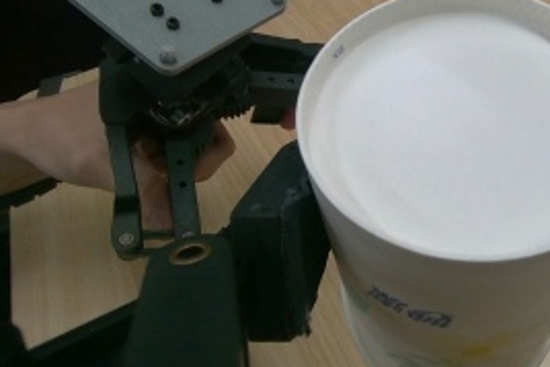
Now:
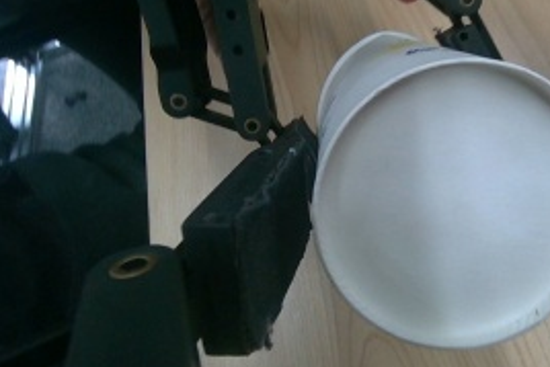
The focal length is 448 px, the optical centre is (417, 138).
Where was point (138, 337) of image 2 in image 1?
on the gripper
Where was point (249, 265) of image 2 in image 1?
on the gripper
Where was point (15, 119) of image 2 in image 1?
out of view
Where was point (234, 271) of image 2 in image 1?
on the gripper
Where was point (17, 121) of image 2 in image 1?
out of view
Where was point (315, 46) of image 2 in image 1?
hidden
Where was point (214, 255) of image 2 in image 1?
on the gripper
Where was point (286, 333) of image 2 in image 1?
out of view
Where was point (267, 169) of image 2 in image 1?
on the gripper
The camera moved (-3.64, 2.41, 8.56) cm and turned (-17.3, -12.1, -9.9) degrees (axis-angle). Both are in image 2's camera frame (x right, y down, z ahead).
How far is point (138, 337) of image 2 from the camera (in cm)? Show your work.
Match in image 1: it moves with the camera, so can't triangulate
Depth ≈ 5.0 cm
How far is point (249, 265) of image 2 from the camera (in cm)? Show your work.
Match in image 1: it moves with the camera, so can't triangulate
Depth ≈ 6.6 cm
